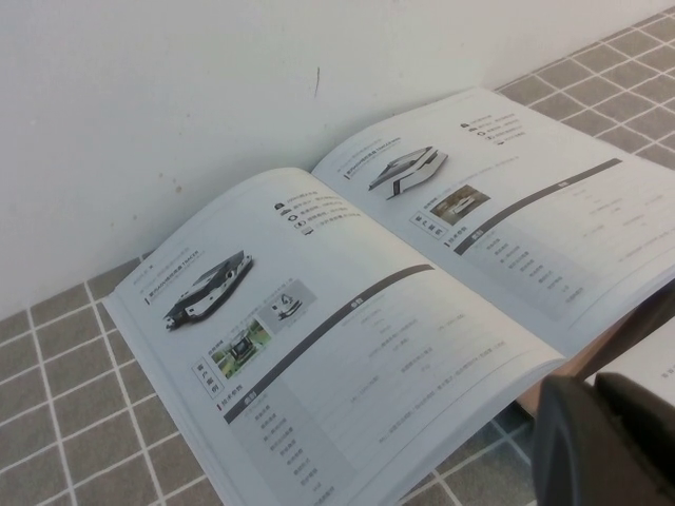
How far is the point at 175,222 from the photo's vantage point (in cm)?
57.8

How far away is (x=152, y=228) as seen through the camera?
56.8cm

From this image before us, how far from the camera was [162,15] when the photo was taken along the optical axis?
0.45 meters

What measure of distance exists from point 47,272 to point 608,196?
467 millimetres

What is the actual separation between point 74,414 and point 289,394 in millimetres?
163

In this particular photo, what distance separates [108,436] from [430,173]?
338 mm

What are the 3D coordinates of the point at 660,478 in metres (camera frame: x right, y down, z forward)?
(0.040, 0.026, 0.078)

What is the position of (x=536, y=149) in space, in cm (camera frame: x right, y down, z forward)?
(18.6, -10.4, 58.8)

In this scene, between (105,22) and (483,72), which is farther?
(483,72)

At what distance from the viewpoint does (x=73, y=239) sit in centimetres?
53.1

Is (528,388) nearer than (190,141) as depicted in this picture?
Yes

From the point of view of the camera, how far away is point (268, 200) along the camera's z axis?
545 millimetres

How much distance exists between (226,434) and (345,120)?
32.4 centimetres

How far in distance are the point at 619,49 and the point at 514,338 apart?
0.51 m

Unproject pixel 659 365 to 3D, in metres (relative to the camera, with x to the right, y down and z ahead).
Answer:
(0.213, 0.068, 0.420)

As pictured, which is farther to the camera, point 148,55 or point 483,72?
point 483,72

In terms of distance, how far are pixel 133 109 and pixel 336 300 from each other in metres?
0.21

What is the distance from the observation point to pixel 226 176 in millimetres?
576

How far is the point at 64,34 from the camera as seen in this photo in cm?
42.4

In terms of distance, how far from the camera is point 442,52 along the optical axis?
0.63 m

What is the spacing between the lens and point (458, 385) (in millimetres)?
385
